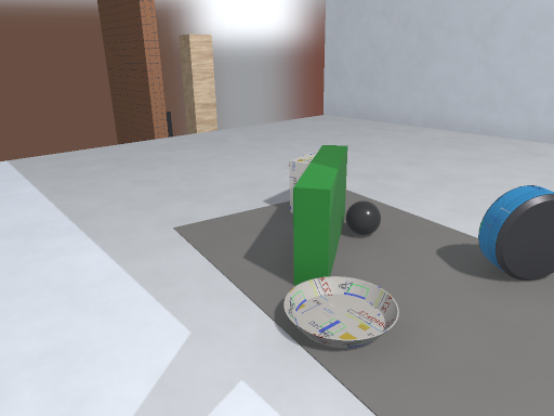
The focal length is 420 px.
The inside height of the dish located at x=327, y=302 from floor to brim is 0.5 inches.
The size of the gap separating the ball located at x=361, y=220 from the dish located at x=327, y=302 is 4.5 inches.
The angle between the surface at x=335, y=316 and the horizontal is 0°.
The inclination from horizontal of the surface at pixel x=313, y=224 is 90°.
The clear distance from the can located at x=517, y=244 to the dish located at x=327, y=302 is 4.4 inches.
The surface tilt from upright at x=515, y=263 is 0°.
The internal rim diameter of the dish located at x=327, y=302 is 3.4 inches.
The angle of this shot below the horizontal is 20°.
